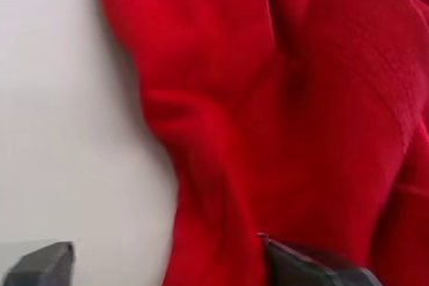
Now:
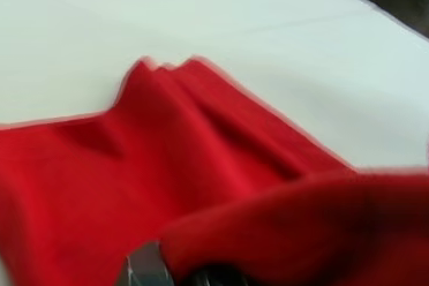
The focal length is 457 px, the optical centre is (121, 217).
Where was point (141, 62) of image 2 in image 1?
out of view
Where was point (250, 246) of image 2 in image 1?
moved
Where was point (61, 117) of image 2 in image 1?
out of view
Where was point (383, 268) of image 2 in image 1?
on the gripper
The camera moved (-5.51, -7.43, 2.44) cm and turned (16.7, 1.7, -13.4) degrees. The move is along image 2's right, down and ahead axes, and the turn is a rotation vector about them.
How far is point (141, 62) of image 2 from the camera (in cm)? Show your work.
Same point in image 1: out of view, so can't triangulate
Depth ≈ 22.0 cm
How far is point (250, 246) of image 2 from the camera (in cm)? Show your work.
Same point in image 1: it moved, so can't triangulate
Depth ≈ 7.0 cm
